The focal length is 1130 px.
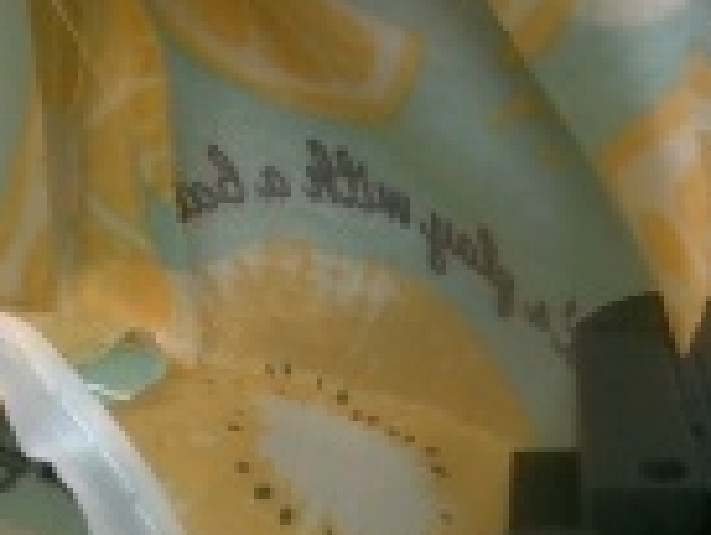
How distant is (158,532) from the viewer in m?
0.12

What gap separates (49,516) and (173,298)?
0.03 metres

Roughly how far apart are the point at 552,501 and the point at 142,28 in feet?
0.21

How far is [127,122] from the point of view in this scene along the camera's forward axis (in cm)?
12.5

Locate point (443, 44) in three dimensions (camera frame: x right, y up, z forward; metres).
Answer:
(0.009, 0.021, 0.106)

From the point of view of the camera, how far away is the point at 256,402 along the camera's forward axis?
13.7cm

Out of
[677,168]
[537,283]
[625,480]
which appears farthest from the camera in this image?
[537,283]

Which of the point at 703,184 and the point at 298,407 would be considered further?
the point at 298,407

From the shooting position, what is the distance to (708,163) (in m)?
0.11

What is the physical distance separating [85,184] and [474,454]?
0.05 m

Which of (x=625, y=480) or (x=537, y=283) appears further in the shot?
(x=537, y=283)

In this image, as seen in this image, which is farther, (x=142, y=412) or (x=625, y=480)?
(x=142, y=412)

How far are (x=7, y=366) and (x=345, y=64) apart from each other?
0.04 m

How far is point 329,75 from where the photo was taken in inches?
4.49

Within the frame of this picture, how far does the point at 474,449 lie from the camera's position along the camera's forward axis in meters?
0.14

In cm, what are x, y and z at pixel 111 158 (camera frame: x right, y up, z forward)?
(-2.5, 1.1, 12.6)

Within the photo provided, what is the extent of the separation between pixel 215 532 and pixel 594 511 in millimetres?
56

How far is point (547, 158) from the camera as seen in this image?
0.11 metres

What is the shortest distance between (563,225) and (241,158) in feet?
0.12

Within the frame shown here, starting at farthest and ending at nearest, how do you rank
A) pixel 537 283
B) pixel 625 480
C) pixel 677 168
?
1. pixel 537 283
2. pixel 677 168
3. pixel 625 480

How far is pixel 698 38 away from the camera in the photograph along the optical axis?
0.328 feet

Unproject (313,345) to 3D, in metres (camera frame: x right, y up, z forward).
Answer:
(-0.004, -0.009, 0.137)

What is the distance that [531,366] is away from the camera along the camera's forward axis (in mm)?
128
